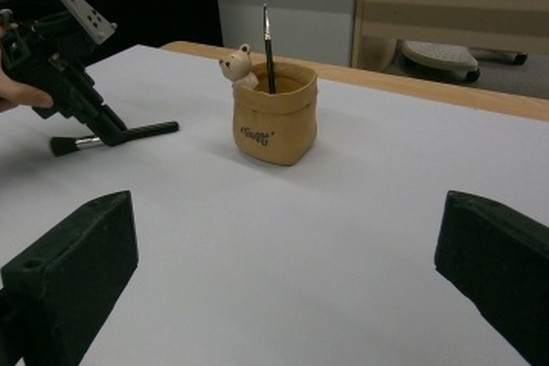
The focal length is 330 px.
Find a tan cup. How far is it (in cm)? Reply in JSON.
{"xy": [275, 119], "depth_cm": 29.0}
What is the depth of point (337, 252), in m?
0.24
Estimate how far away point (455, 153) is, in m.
0.31
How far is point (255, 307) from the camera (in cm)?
21.6
